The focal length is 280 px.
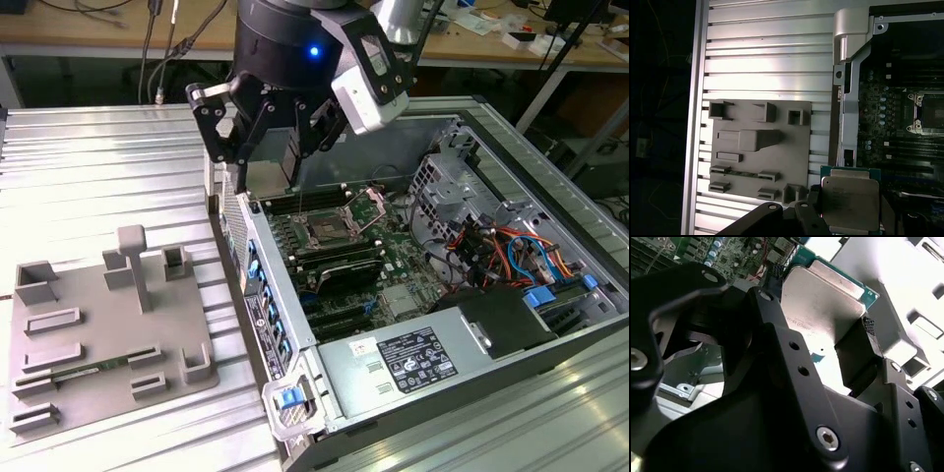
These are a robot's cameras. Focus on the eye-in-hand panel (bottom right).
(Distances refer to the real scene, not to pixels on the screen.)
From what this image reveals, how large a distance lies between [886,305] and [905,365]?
0.164 m

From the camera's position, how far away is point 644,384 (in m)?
0.062

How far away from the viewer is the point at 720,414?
0.069 metres

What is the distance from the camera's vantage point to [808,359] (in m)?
0.090

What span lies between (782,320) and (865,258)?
0.290m

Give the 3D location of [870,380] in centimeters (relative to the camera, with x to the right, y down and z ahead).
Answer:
(3.8, 1.2, 12.8)

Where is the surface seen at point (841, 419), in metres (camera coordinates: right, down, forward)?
(0.017, 0.020, 0.087)

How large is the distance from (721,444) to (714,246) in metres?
0.323

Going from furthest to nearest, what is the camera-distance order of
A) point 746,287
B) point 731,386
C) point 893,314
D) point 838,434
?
point 893,314
point 746,287
point 731,386
point 838,434

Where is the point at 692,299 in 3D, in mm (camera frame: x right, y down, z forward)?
(-32, -18, 96)

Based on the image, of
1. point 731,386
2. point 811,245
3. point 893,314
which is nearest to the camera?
point 731,386

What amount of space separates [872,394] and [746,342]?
0.056 metres

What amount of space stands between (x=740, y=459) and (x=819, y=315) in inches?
4.06

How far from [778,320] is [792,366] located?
0.027 metres

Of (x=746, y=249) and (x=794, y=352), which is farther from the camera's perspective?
(x=746, y=249)

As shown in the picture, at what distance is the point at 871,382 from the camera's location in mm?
128

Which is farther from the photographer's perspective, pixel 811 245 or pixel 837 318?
pixel 811 245

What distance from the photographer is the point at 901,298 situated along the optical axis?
0.386 metres

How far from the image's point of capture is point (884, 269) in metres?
0.363

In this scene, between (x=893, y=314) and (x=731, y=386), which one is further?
(x=893, y=314)

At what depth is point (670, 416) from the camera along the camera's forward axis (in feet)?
0.230

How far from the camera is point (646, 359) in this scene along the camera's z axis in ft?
0.217

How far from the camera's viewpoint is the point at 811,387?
7.9cm
